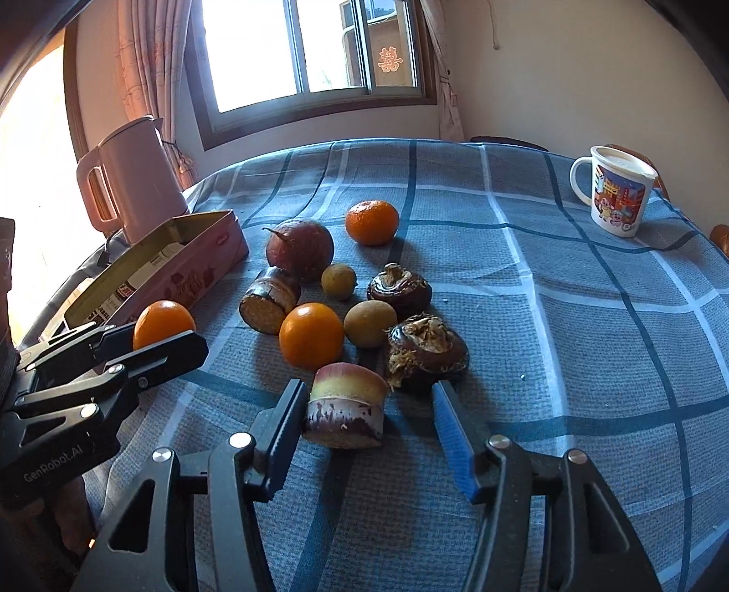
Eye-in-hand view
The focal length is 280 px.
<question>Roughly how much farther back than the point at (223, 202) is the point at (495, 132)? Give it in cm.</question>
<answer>142.9 cm</answer>
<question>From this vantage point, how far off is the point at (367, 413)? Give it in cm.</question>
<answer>10.0 cm</answer>
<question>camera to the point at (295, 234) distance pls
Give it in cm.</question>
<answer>18.5 cm</answer>
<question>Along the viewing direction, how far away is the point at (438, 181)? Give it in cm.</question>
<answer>34.1 cm</answer>
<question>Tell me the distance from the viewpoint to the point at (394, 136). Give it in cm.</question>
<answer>166.6 cm</answer>
